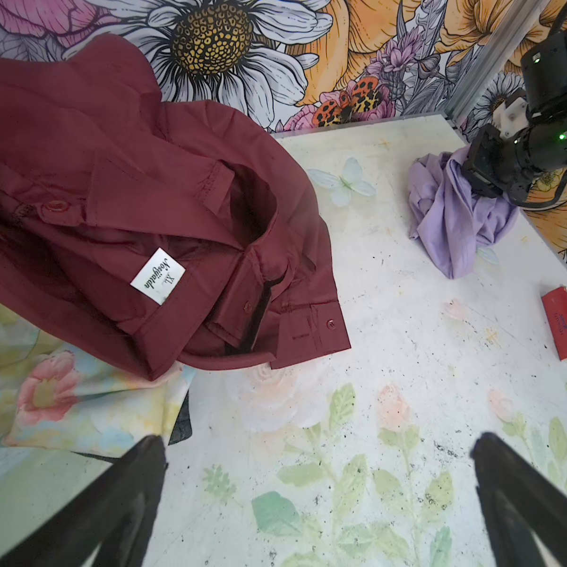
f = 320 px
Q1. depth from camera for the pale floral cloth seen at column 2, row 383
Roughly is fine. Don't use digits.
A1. Two hundred nine millimetres.

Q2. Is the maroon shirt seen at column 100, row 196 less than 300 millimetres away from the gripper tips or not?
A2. Yes.

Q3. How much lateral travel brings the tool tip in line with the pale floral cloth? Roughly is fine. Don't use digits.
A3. Left by two hundred seven millimetres.

